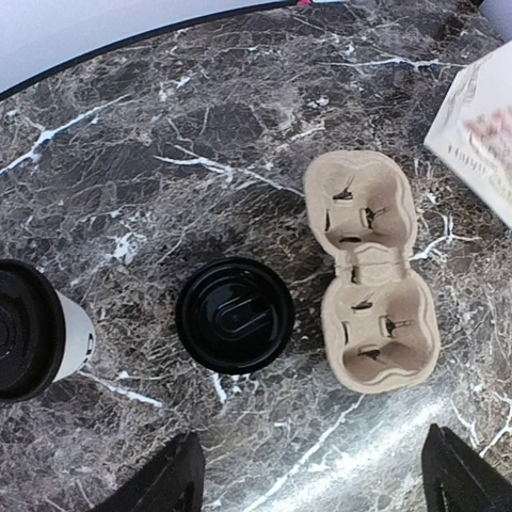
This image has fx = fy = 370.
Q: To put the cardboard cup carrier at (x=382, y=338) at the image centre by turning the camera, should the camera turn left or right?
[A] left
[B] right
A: [B]
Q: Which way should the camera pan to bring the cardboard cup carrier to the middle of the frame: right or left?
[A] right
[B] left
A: [A]
